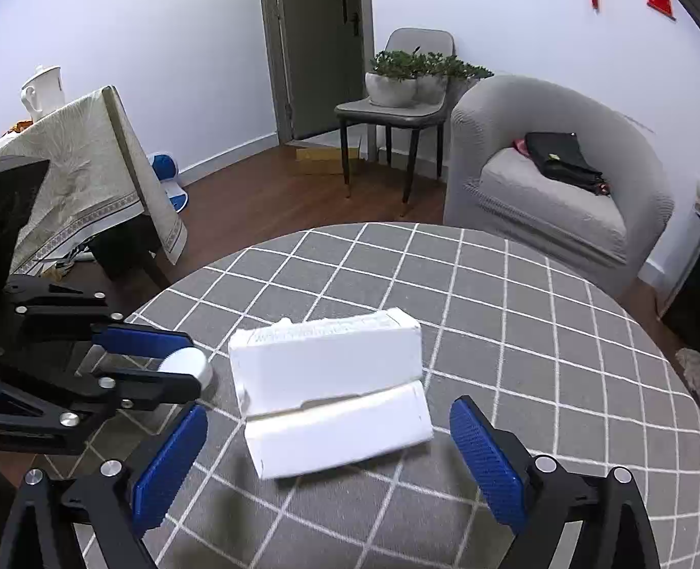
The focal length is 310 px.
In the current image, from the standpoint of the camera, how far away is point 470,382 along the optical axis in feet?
0.517

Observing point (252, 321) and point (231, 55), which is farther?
point (231, 55)

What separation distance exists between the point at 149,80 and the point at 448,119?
64.78 inches

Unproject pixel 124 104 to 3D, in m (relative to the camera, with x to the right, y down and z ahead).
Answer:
(-1.217, -1.048, 1.190)

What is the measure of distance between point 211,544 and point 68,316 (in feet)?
0.454

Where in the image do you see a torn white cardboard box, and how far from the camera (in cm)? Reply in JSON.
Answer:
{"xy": [333, 391], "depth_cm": 11.7}

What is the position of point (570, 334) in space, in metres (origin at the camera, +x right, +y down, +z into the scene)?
(0.156, 0.031, 0.179)

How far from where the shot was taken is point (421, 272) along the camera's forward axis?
8.81 inches

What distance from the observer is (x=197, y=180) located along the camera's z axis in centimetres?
181.0

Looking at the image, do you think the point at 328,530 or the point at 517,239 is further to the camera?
the point at 517,239

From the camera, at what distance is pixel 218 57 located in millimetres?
1486

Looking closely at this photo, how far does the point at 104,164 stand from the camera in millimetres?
427

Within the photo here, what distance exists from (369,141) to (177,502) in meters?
1.903

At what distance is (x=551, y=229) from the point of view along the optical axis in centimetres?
76.1

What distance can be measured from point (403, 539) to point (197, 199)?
5.940ft

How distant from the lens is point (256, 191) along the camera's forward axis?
1.565 m

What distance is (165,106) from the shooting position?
1404 millimetres

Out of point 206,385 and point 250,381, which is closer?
point 250,381
